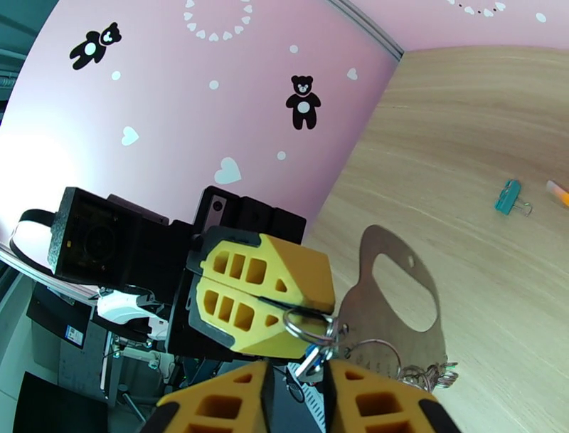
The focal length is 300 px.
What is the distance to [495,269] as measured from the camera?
34.2 cm

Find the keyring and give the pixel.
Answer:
(398, 298)

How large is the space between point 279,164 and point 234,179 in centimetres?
12.6

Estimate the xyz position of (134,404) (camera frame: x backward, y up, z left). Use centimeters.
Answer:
(-204.8, -166.0, 148.3)

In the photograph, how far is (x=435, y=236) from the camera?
45.5 cm

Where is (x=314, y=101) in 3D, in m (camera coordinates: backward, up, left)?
(-0.758, 0.331, -0.055)

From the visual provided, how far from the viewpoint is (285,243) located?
0.406 feet

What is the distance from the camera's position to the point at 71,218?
10.3cm

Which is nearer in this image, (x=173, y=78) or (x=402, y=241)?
(x=402, y=241)

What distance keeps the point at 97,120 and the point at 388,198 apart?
0.705 metres

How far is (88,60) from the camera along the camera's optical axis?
51.2cm

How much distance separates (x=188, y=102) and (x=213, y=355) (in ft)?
2.126

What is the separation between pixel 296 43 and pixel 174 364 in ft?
4.523

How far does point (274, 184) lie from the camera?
2.595ft

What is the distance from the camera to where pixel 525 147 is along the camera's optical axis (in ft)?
1.136

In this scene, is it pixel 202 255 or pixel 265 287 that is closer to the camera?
pixel 265 287

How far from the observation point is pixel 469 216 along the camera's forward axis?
41.1 cm

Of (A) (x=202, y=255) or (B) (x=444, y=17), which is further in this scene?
(B) (x=444, y=17)
